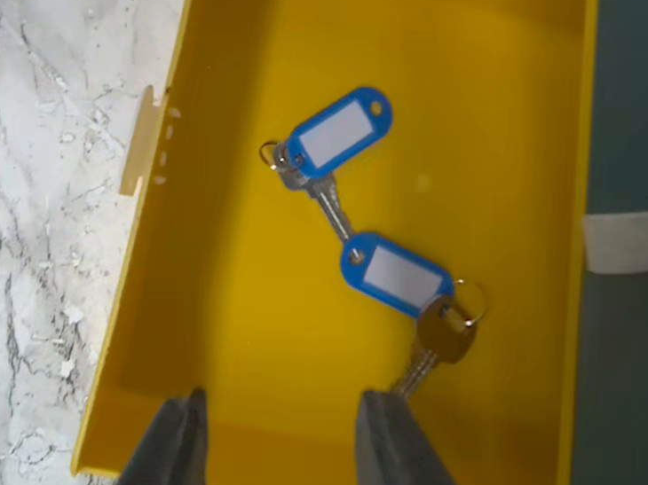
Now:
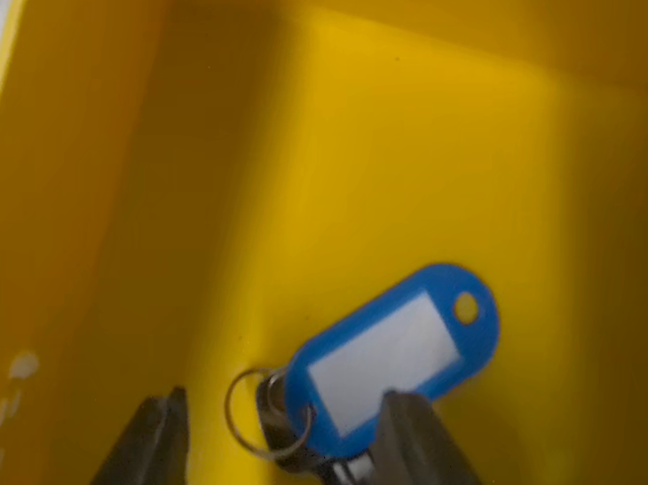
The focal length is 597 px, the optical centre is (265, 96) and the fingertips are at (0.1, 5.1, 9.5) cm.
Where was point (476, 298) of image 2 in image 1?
[381, 103]
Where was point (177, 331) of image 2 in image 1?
[229, 124]
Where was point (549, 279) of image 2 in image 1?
[415, 93]
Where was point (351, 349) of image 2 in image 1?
[319, 128]
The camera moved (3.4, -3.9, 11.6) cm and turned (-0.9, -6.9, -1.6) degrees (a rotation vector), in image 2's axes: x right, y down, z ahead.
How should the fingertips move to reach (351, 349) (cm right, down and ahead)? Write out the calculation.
Same point in image 1: (319, 128)
Lens distortion: small
Corrected for the turn = (319, 128) rotated by (0.9, 6.9, 1.6) degrees = (392, 122)
Parallax in y = 122 - 349 = -227 px
Pixels from centre = 122 - 96 = 26 px
Depth = (focal length * move down - pixels from centre * move ahead) / parallax = (597 * (-3.9) - 26 * 11.6) / (-227) = (-2328.3 - 301.6) / (-227) = -2629.9 / (-227) = 11.6 cm
Right of the camera ≈ 1.7 cm
Down from the camera ≈ 4.6 cm
From the fingertips = (right, down, depth) - fingertips = (1.7, 4.6, 11.6) - (0.1, 5.1, 9.5) = (1.6, -0.5, 2.1) cm
Between the fingers? no
